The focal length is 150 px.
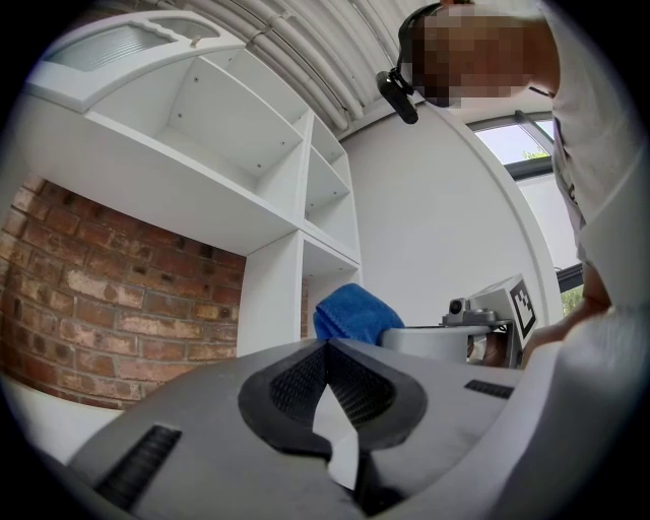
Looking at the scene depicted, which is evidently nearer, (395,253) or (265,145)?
(265,145)

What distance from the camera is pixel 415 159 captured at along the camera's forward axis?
85.4cm

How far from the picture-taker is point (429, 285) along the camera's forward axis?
0.645m

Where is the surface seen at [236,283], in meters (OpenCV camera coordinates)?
(-0.298, 0.081, 0.462)

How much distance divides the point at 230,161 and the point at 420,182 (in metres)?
1.001

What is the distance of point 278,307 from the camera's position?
0.277 m

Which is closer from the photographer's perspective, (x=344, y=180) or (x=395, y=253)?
(x=344, y=180)

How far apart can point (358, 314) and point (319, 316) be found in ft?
0.121

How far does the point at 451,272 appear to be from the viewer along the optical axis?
59.8cm

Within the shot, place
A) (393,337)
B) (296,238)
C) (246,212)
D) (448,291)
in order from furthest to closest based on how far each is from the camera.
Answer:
(448,291) → (296,238) → (246,212) → (393,337)

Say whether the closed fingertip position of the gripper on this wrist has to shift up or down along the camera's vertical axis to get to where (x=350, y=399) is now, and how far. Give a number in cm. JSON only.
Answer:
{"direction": "down", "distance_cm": 3.5}

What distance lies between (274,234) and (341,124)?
4.398ft

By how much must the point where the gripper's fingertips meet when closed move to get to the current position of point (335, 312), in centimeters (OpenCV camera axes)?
(0.1, -0.6, 2.4)

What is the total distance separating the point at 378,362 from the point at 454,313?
0.141 metres

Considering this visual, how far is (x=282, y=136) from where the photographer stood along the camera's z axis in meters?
0.387

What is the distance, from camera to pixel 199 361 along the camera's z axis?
307 millimetres

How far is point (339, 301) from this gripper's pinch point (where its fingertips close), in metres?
0.036

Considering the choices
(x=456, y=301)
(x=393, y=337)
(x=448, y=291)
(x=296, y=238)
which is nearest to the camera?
(x=393, y=337)

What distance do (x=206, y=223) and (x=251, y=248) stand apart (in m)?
0.132

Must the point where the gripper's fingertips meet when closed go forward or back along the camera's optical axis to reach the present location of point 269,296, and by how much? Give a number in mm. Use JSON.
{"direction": "forward", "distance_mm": 193}

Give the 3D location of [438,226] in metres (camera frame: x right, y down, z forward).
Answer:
(0.582, -0.169, 0.684)

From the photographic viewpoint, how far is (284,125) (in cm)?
35.5

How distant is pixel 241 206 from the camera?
23.1 centimetres

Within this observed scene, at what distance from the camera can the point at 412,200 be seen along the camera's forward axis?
2.634 feet

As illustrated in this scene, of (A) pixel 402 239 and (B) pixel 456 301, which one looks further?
(A) pixel 402 239

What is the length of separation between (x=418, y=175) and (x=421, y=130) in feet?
1.703

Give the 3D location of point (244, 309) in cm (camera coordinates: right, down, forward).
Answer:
(-21.0, 12.8, 35.6)
